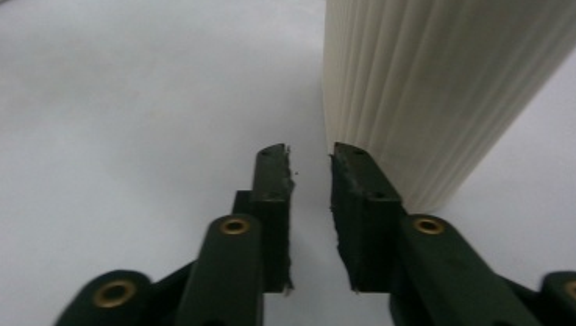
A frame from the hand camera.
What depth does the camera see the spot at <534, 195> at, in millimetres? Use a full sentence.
Seen from the camera, the spot at <534, 195> lies at a depth of 140 millimetres.
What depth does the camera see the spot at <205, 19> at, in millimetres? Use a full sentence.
Seen from the camera, the spot at <205, 19> lies at a depth of 210 millimetres.
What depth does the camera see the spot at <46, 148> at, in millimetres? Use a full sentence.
Seen from the camera, the spot at <46, 148> lies at a depth of 163 millimetres.
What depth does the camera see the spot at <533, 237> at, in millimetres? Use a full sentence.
Seen from the camera, the spot at <533, 237> lies at a depth of 131 millimetres.
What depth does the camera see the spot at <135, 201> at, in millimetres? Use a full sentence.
Seen from the camera, the spot at <135, 201> lies at a depth of 146 millimetres.
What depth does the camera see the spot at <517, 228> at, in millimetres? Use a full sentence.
Seen from the camera, the spot at <517, 228> lies at a depth of 133 millimetres.
